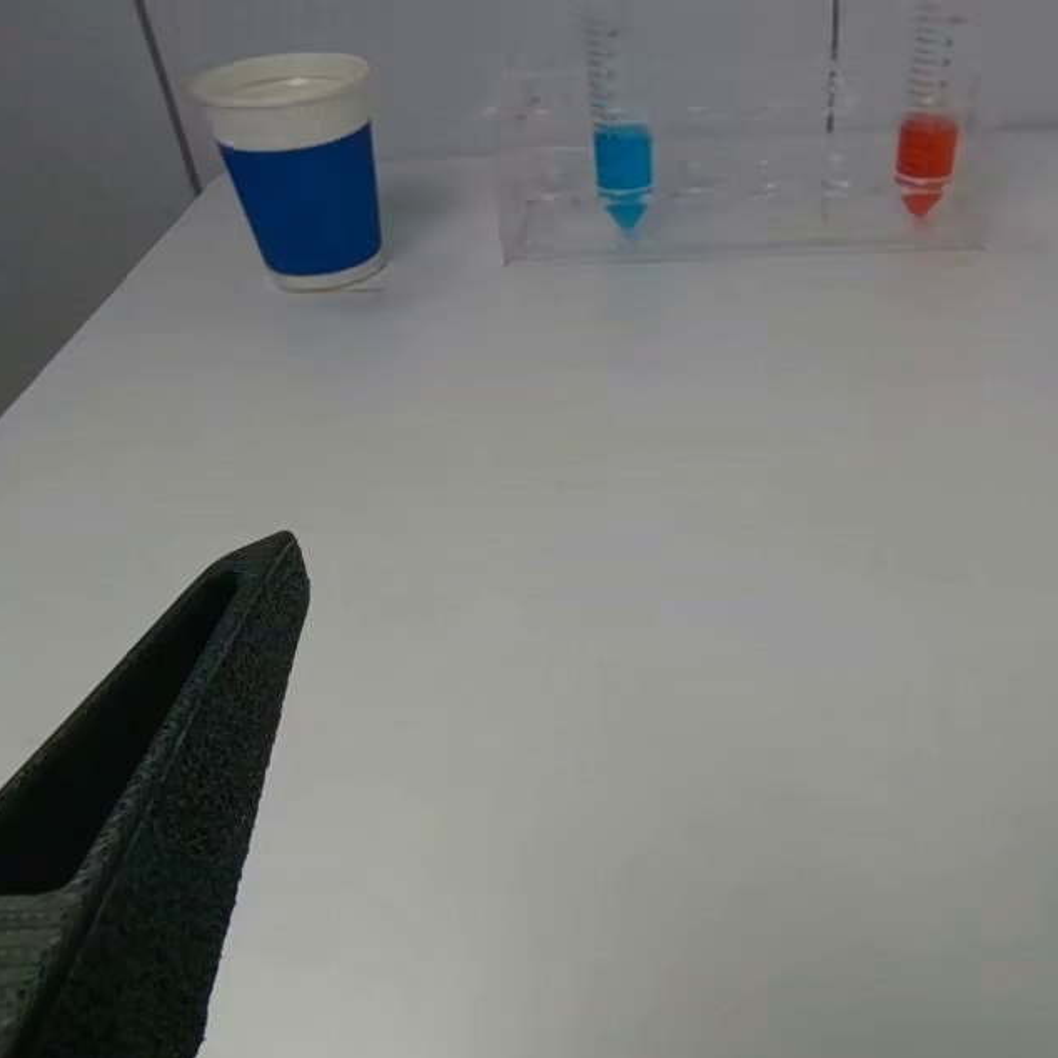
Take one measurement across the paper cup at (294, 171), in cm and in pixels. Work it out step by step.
Actual span ~ 6.5 cm
Endpoints: (232, 177), (375, 165)
Span in the image = sqrt((375 - 232)**2 + (177 - 165)**2) = 144 px
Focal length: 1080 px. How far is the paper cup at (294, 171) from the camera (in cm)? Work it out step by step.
Distance = focal length * actual span / span in the image = 1080 * 6.5 / 144 = 48.8 cm
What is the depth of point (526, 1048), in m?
0.23
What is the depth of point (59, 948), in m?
0.07
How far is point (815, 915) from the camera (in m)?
0.25
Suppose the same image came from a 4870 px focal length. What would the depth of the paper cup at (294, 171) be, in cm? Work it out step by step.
Distance = focal length * actual span / span in the image = 4870 * 6.5 / 144 = 219.8 cm
